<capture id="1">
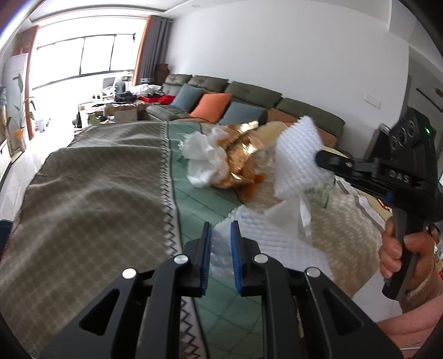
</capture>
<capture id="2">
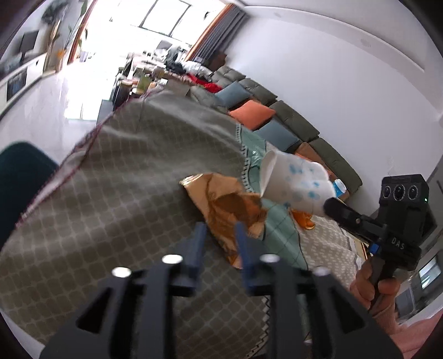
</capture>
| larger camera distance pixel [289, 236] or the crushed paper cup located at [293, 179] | Pixel [289, 236] |
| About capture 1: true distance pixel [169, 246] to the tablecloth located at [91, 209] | 92 millimeters |
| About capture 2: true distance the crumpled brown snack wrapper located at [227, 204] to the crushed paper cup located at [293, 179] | 67 millimeters |
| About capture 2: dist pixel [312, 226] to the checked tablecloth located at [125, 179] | 278 millimeters |
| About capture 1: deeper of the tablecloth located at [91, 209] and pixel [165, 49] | Pixel [165, 49] |
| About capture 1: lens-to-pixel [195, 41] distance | 2191 millimeters |
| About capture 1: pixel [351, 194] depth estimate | 309 millimeters |
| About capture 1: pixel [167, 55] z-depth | 2752 millimeters |
